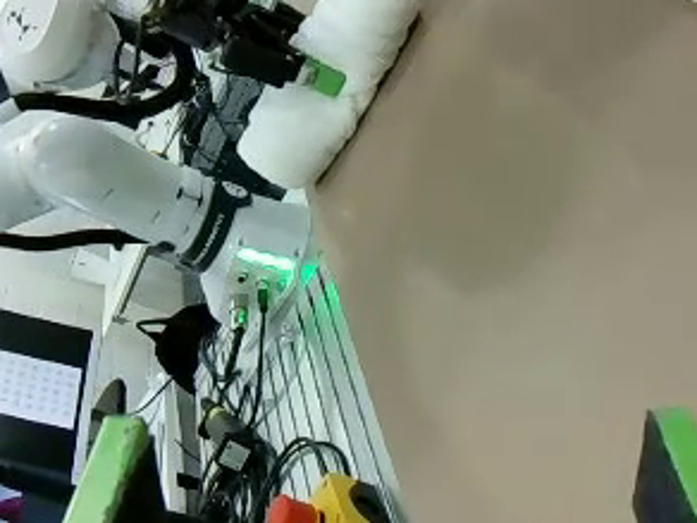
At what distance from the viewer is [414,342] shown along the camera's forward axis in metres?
0.544

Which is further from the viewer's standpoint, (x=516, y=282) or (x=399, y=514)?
(x=399, y=514)

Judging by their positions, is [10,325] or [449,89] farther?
[10,325]

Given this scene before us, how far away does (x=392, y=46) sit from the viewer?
730mm

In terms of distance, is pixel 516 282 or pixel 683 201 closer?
pixel 683 201

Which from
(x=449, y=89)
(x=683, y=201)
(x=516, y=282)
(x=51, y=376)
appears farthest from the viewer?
(x=51, y=376)

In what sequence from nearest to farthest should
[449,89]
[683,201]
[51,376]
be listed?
[683,201] → [449,89] → [51,376]

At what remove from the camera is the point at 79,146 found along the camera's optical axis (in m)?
1.002

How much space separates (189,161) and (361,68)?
5.061ft

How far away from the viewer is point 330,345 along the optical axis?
1002mm

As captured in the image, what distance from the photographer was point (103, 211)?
1.055 metres

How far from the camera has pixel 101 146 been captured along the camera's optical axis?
1026 millimetres

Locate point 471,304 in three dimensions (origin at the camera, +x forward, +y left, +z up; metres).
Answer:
(0.499, -0.071, -0.025)

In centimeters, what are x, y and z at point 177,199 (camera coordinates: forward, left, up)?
(109.2, 21.9, 7.8)

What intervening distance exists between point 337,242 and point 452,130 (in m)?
0.161

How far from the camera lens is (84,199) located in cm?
102.9

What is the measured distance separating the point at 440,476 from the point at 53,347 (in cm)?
112.7

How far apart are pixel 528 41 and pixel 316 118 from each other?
0.257 m

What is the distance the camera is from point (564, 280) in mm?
430

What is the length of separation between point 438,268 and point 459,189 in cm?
5.4

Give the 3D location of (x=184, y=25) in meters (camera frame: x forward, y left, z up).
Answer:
(0.719, 0.143, 0.201)

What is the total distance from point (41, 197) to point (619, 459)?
0.834 meters

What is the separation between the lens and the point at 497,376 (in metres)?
0.453
